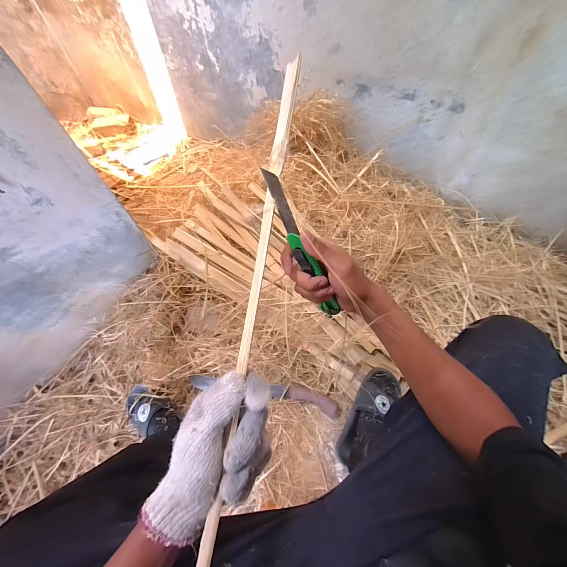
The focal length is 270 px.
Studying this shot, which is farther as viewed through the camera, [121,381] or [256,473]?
[121,381]

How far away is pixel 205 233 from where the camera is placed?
2.742 feet

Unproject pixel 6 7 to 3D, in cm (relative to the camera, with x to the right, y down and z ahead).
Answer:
(-134.7, -134.2, 129.0)

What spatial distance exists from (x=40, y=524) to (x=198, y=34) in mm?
1423

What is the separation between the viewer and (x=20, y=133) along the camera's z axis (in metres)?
0.506

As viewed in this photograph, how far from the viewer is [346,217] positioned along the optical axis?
0.876 m

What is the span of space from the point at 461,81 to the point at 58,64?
2100 millimetres

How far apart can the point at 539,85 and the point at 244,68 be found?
0.929 metres

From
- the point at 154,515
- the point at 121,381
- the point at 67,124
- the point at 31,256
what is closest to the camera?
the point at 154,515

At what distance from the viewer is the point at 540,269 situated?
2.670 ft

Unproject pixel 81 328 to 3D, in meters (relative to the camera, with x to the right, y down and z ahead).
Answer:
(-0.613, 0.137, 0.804)

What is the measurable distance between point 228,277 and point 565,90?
0.969 m

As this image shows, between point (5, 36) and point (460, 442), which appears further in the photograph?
point (5, 36)

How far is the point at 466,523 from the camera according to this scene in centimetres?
30.9

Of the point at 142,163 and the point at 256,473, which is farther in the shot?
the point at 142,163

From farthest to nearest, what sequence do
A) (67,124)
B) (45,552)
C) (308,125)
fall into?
1. (67,124)
2. (308,125)
3. (45,552)

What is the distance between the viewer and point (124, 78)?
1453 millimetres

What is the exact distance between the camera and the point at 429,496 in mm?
334

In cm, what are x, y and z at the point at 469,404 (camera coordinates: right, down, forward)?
(20.7, 13.4, 29.5)

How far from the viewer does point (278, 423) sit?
703 millimetres

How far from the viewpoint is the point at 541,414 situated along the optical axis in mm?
344

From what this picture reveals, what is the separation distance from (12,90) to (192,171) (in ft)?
2.934

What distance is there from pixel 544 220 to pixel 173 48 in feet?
5.040
